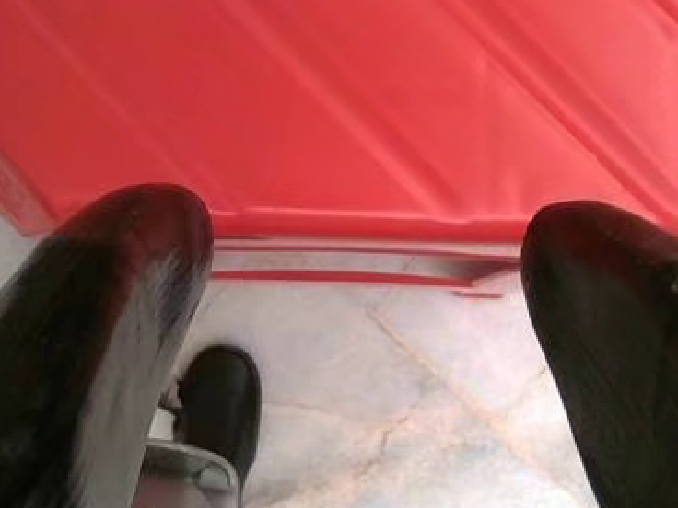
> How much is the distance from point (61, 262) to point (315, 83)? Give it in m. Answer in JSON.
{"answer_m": 0.159}
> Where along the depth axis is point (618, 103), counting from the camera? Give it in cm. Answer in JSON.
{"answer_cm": 22.4}
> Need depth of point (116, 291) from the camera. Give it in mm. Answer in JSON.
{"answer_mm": 68}
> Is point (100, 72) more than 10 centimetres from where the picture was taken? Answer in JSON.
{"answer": true}
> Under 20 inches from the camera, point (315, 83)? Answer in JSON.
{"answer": true}
